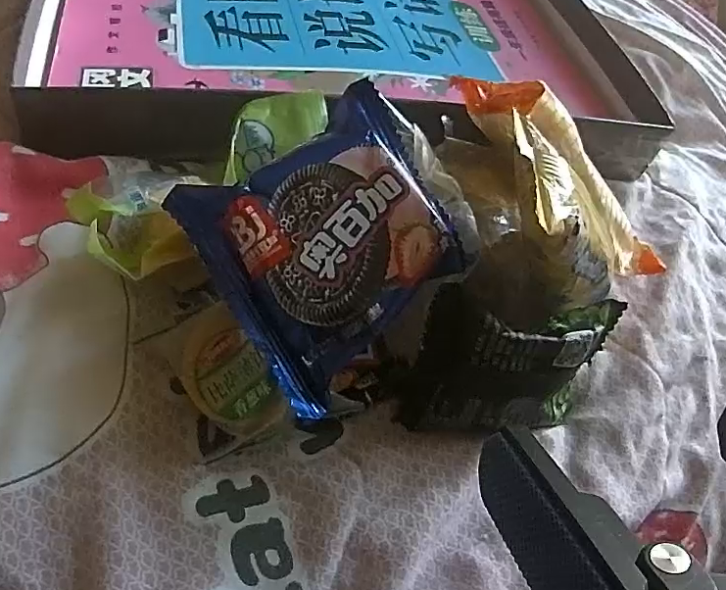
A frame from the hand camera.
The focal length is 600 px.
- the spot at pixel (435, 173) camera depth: 192mm.
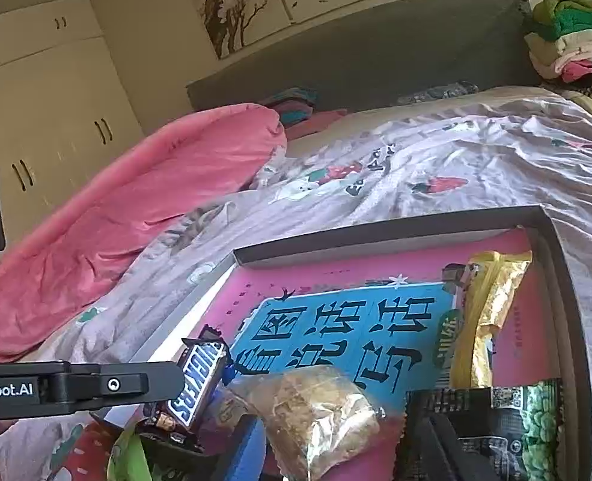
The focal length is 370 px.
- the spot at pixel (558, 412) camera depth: 105mm.
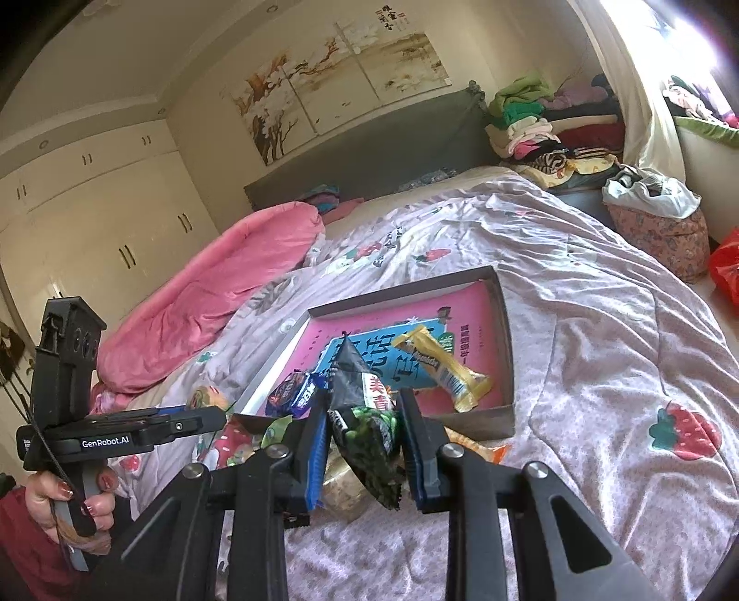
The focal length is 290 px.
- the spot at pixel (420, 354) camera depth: 256mm.
